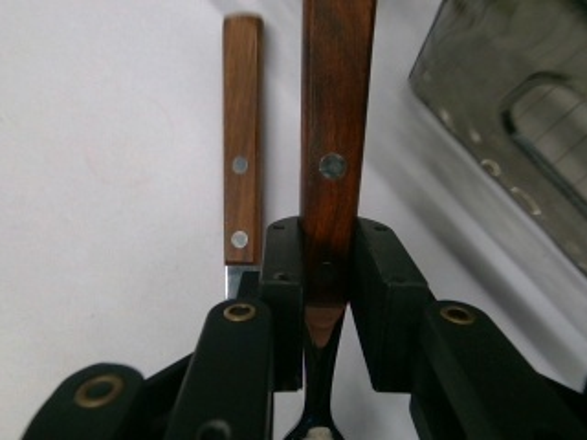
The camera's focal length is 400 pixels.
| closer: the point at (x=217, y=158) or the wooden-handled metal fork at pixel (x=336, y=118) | wooden-handled metal fork at pixel (x=336, y=118) |
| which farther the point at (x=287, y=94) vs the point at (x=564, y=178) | point at (x=287, y=94) |
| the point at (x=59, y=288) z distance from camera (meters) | 0.16 |
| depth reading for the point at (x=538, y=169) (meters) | 0.12 |
